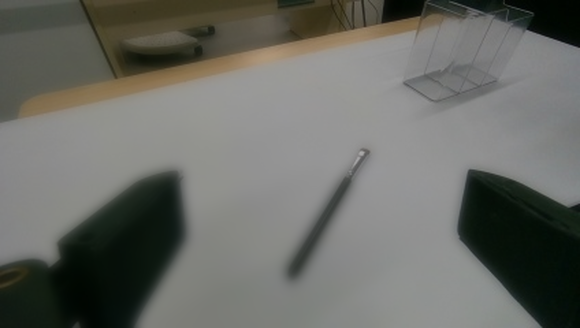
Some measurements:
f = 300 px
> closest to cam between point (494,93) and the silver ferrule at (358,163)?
The silver ferrule at (358,163)
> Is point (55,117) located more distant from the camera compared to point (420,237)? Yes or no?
Yes
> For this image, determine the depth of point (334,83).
396 mm
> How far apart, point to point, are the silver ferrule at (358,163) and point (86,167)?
257 mm
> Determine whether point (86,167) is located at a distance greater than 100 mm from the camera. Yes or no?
Yes
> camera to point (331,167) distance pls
281 mm
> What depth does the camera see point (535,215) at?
68 mm
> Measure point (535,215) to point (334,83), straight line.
349 mm
